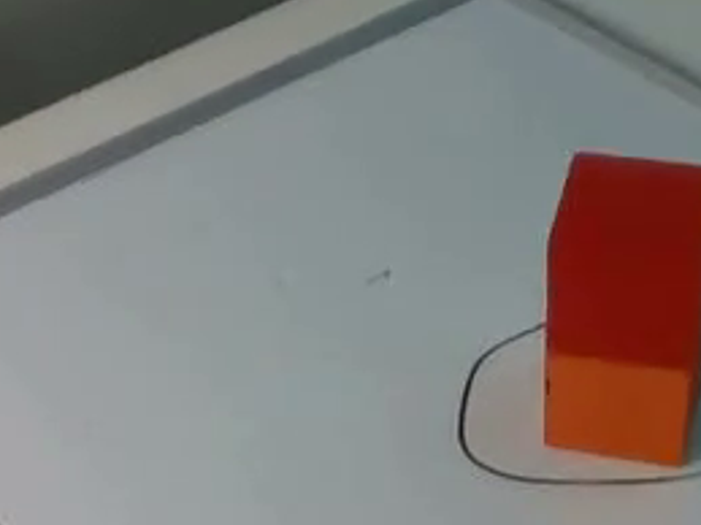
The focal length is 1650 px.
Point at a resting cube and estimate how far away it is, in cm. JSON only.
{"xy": [631, 234], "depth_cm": 52.5}
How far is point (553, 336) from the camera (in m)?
0.55
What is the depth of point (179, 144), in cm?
73.1
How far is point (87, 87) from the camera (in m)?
0.84
